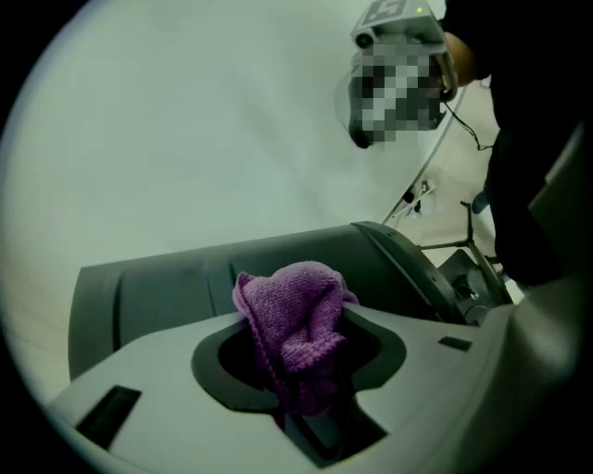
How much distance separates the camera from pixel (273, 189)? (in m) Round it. 0.41m.
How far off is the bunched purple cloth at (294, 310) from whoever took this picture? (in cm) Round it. 9cm.
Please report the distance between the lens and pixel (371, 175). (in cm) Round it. 57cm.
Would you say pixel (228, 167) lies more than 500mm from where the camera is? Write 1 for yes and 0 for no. 0
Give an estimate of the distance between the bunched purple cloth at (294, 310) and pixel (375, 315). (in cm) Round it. 5cm.
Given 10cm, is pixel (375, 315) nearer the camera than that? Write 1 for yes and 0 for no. 1
